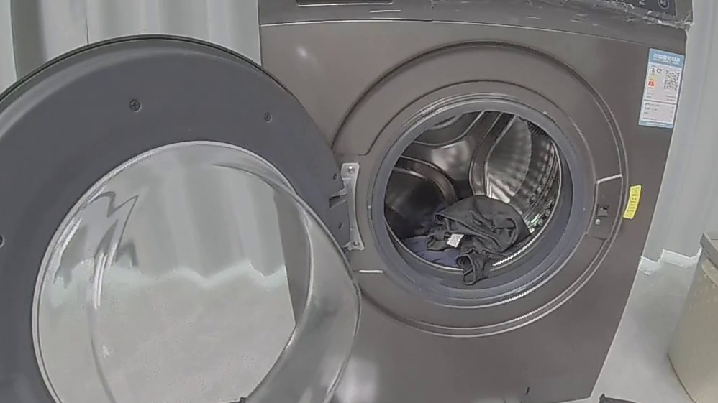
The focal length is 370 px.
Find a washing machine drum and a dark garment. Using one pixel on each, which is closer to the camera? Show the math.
Washing machine drum: pixel (76, 224), depth ≈ 19.5 cm
Dark garment: pixel (480, 228), depth ≈ 68.7 cm
Compare the depths: 19.5 < 68.7
Answer: washing machine drum
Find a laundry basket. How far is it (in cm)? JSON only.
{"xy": [705, 335], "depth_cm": 69.6}
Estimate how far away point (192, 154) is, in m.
0.28
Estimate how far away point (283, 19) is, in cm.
41.4
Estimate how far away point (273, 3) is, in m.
0.40
